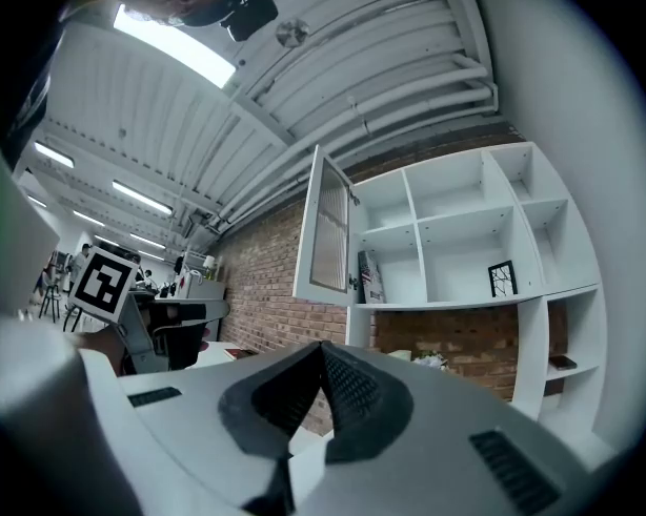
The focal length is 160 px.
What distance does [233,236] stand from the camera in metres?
2.616

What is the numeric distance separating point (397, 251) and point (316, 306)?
0.639m

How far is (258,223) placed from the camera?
6.970ft

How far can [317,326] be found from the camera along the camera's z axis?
1.006 m

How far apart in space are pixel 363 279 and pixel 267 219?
1.690 metres

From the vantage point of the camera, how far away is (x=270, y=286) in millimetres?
1444

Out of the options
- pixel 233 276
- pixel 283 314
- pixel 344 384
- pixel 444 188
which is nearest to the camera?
pixel 344 384

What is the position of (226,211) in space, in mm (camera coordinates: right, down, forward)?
(-1410, -684, 2083)

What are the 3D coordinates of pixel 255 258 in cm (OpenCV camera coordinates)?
(-81.4, -0.2, 182.0)

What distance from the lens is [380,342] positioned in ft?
2.452

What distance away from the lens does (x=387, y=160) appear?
1.140m

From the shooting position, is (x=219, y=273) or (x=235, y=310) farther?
(x=219, y=273)

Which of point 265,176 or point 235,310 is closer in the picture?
point 265,176

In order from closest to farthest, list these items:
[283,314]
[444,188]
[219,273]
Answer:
[444,188] → [283,314] → [219,273]

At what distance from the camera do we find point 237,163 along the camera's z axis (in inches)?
69.30

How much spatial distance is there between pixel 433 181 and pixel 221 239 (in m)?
3.649

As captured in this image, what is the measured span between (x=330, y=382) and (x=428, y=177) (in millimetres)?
922

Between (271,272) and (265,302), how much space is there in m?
0.290

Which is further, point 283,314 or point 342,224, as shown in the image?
point 283,314

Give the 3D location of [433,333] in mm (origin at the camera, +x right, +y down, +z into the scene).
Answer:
(521, 354, 611)

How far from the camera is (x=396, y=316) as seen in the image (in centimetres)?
74.9

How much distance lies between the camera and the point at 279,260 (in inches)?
59.23

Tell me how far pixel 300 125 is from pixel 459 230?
1661 mm
